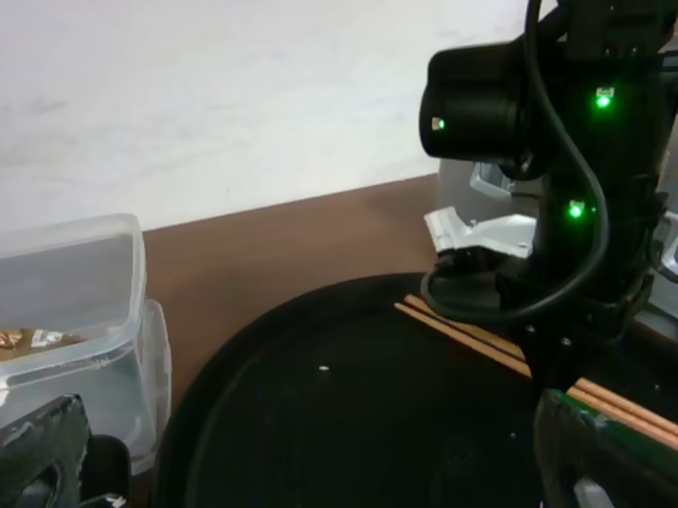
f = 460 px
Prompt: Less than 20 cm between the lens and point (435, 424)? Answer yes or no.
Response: no

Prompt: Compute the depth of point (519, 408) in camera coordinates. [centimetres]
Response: 32.1 cm

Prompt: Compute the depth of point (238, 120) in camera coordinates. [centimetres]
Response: 58.4 cm

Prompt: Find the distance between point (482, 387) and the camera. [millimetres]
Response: 339 mm

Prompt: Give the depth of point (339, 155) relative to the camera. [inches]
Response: 26.2 in

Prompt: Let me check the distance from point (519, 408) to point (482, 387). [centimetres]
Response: 2.8 cm

